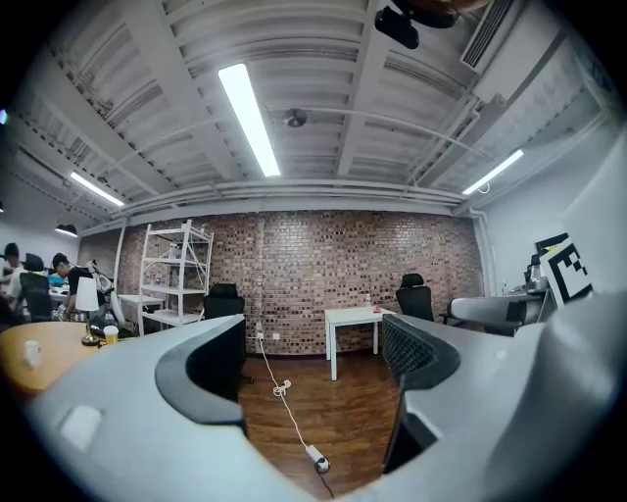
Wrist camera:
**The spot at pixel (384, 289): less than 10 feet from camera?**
Yes.

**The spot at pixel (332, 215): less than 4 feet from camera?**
No.

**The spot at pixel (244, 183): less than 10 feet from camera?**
Yes.

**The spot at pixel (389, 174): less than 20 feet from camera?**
Yes.

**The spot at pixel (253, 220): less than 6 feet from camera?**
No.

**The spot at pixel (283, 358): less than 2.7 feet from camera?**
No.

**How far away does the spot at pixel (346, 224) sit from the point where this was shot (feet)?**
7.7 feet.

